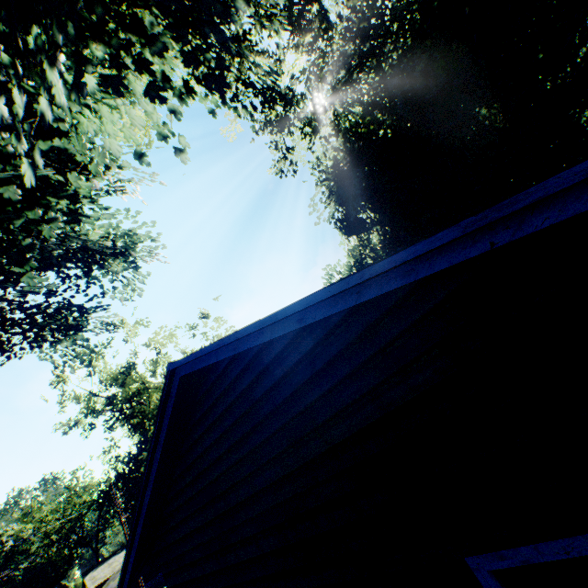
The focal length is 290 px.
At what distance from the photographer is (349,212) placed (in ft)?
55.8

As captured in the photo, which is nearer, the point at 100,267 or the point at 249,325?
the point at 249,325

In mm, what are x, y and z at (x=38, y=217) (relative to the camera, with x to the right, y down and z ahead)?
(-10043, -3011, 11539)

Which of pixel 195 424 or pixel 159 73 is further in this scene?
pixel 159 73

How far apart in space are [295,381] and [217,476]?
2.57 m

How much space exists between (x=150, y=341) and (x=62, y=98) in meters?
20.5

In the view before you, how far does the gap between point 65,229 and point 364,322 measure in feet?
67.7

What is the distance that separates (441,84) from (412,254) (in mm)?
11913

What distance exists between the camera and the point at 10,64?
4.76 metres

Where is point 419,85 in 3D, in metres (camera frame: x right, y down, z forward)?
(5.36, -8.90, 12.57)

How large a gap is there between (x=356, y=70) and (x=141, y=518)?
16.5 metres

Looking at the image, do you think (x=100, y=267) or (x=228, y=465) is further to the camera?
(x=100, y=267)

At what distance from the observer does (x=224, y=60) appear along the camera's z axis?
4.73 metres

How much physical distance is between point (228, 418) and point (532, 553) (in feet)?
11.5

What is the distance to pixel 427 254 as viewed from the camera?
1.87 metres

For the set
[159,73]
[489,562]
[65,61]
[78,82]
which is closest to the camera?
[489,562]

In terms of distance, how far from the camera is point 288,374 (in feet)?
11.4

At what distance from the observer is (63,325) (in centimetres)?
1839

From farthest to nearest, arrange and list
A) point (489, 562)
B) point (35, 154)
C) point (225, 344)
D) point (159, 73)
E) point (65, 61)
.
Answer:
point (159, 73) > point (65, 61) > point (35, 154) > point (225, 344) > point (489, 562)

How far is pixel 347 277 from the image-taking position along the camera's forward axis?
2.16m

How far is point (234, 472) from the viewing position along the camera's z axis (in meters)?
4.34

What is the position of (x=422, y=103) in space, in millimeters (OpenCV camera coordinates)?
(5282, -7857, 12117)

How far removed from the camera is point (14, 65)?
4.06 meters
